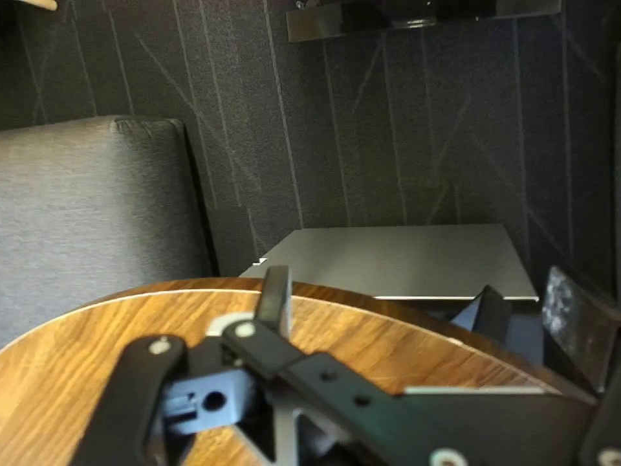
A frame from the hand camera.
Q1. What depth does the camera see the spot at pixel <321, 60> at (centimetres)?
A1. About 122.5 centimetres.

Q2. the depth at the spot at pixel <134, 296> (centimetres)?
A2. About 34.1 centimetres.

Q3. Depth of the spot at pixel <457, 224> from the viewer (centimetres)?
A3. About 121.2 centimetres.

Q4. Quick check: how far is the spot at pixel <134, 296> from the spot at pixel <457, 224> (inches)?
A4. About 39.7 inches.

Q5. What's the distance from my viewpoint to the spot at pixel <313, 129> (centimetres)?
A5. About 128.2 centimetres.

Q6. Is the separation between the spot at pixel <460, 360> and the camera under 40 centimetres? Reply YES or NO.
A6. YES.

